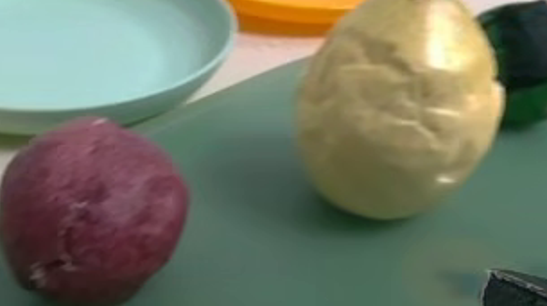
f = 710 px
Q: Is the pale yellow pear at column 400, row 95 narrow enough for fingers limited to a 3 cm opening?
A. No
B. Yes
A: A.
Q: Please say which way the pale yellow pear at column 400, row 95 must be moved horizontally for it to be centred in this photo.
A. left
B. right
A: A.
